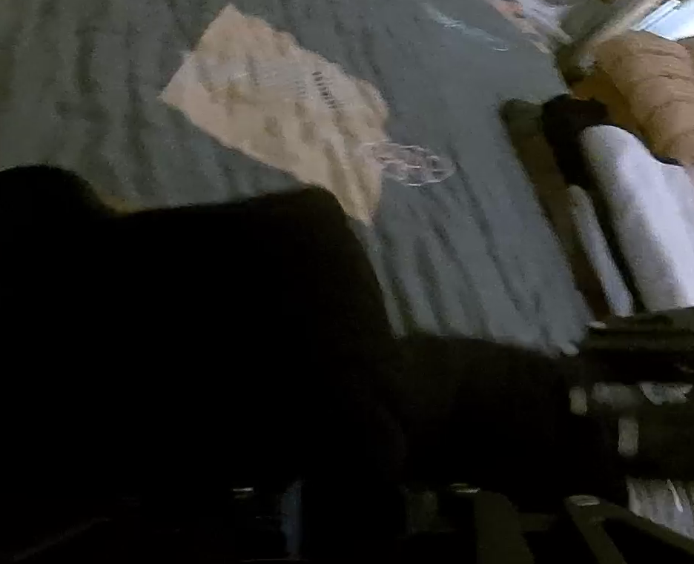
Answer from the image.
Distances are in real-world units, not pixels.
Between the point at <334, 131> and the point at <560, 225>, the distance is 284 millimetres.
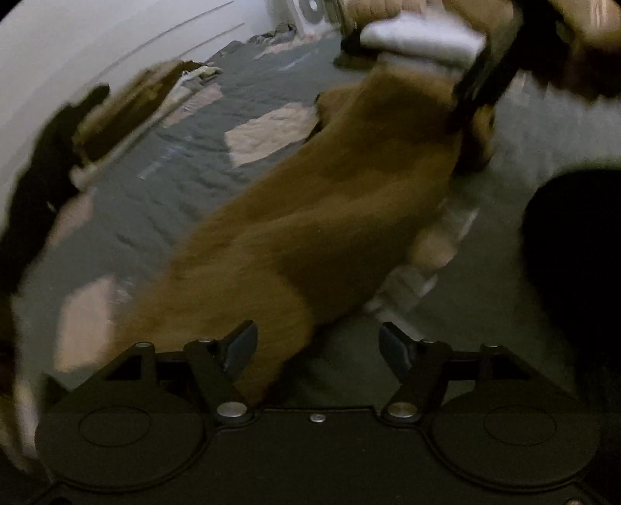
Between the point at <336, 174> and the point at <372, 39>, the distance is 486 millimetres.
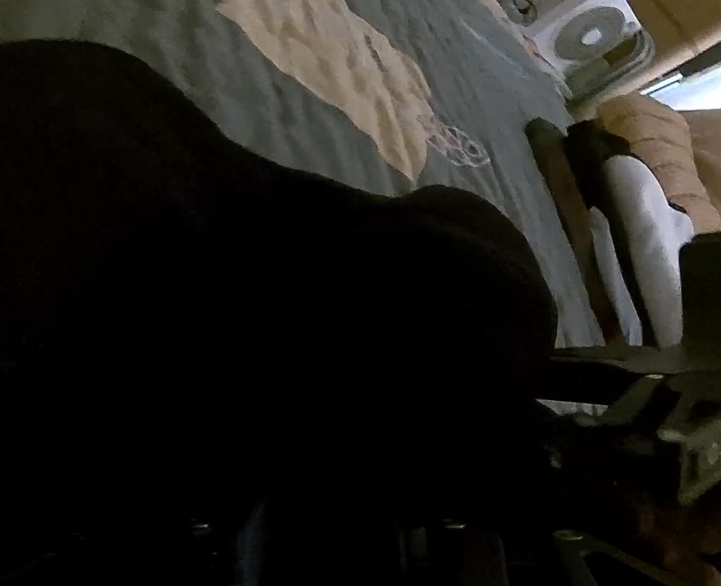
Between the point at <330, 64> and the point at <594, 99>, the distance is 1424 millimetres.
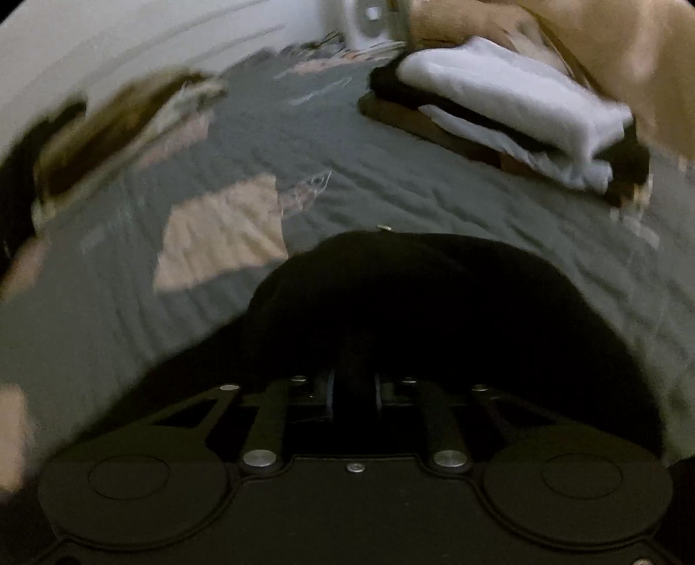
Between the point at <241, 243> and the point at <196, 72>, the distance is 948 millimetres.
